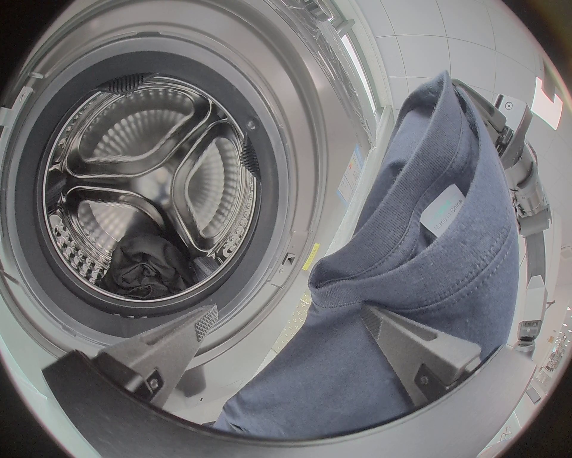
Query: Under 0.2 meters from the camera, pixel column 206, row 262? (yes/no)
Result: no
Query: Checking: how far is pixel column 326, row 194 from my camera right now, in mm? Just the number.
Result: 243
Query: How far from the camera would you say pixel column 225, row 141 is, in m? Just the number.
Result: 0.38
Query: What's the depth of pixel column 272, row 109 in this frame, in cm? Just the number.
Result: 13
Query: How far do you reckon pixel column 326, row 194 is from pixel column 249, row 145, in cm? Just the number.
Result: 14
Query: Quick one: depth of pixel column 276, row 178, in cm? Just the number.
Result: 17
